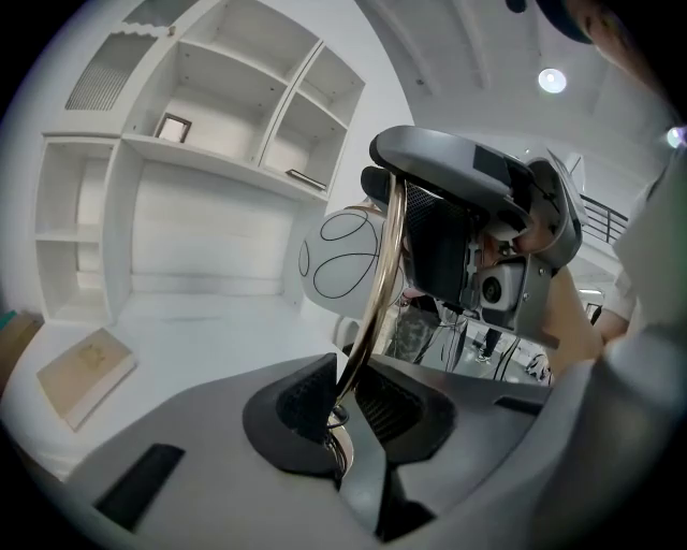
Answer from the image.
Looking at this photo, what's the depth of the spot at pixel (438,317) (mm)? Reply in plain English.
The spot at pixel (438,317) appears at a camera distance of 912 mm.

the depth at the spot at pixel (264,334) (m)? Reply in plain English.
The distance from the camera to the spot at pixel (264,334) is 0.523 m.

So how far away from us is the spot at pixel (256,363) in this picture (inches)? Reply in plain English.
Measured from the camera, the spot at pixel (256,363) is 15.7 in away.

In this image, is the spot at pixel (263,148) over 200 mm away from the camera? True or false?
True

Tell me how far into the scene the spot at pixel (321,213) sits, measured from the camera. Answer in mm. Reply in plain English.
From where the picture was taken, the spot at pixel (321,213) is about 630 mm away.

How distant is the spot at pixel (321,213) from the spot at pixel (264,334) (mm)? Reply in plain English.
Between the spot at pixel (264,334) and the spot at pixel (321,213), the distance is 512 mm.

